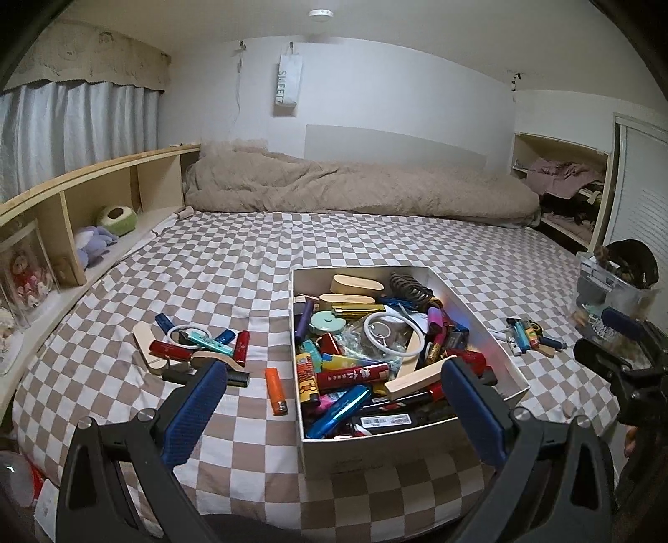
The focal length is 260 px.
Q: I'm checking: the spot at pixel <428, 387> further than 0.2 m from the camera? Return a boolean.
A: true
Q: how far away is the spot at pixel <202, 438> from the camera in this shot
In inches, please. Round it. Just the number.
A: 10
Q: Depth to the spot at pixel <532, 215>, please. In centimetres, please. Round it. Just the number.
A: 112
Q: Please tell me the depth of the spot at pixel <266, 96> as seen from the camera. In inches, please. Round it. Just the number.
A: 42
